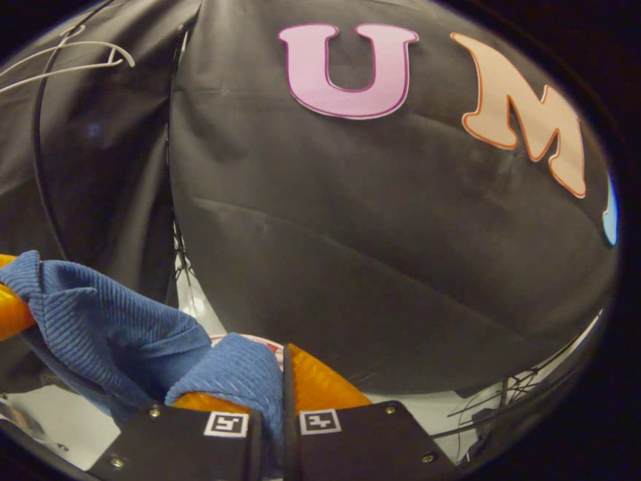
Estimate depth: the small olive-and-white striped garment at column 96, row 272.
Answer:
I don't see the small olive-and-white striped garment anywhere in the frame.
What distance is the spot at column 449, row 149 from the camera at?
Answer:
The distance from the camera to the spot at column 449, row 149 is 33.7 cm.
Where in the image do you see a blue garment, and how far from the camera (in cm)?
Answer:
column 114, row 328, 8.9 cm
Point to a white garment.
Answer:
I can't answer that: there isn't a white garment in the photo.
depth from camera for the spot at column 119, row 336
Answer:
As far as I can tell, the spot at column 119, row 336 is 9.1 cm from the camera.
